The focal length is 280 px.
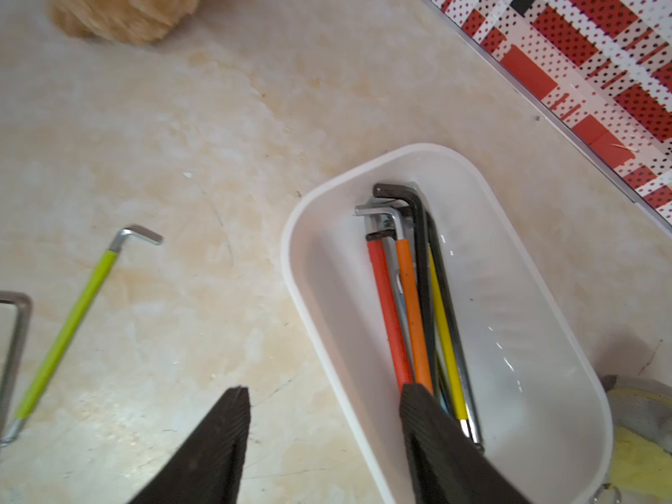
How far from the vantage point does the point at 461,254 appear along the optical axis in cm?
26.2

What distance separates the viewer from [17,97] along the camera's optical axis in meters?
0.22

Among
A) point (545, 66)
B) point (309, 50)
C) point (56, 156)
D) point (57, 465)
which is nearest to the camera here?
point (57, 465)

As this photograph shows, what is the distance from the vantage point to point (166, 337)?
0.21m

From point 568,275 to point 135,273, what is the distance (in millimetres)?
405

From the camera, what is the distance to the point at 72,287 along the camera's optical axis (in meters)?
0.21

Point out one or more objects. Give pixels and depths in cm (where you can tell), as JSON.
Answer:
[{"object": "white storage box", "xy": [295, 271]}, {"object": "cream desktop", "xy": [177, 108], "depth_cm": 25.0}, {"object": "lime-sleeved hex key", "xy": [66, 324], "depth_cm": 20.2}, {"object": "bare grey hex key", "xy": [6, 383], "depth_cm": 18.9}]

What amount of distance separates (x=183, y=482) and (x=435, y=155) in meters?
0.23

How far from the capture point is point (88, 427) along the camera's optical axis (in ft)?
0.64

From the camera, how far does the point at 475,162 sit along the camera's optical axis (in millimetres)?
308

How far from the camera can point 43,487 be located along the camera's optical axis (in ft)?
0.60

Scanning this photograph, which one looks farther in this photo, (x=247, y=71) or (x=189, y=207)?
(x=247, y=71)

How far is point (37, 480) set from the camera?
18.3 centimetres

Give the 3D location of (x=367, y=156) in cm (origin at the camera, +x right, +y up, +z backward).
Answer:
(3.0, 8.7, -28.0)

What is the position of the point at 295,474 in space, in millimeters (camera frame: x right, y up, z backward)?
(-31, -159, -216)

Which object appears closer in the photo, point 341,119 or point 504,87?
point 341,119

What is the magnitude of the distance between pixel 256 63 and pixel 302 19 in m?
0.07

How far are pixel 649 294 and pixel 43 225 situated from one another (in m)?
0.57
